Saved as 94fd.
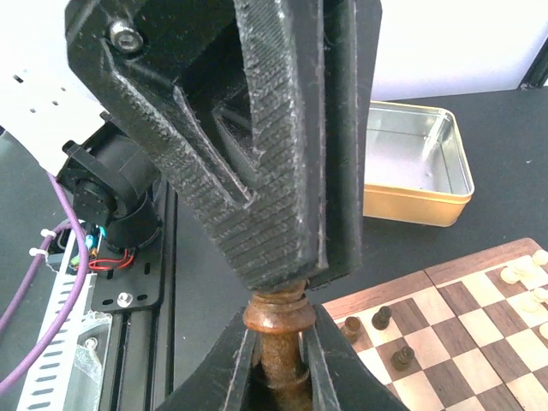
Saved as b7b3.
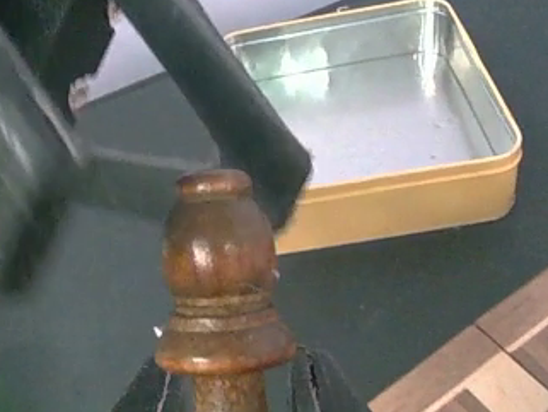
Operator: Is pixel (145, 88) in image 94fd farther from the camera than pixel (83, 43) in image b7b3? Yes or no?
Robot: No
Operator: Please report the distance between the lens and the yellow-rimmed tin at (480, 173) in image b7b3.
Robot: 405 mm
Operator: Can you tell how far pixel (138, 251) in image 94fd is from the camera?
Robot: 383 mm
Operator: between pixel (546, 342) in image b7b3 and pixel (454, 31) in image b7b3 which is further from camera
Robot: Pixel (454, 31) in image b7b3
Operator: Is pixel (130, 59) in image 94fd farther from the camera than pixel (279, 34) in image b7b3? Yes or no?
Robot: No
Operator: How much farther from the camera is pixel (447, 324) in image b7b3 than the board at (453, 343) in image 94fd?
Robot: 95 mm
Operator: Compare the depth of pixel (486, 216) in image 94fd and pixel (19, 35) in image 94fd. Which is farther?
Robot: Pixel (19, 35) in image 94fd
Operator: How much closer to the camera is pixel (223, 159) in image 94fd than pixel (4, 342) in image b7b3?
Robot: 355 mm
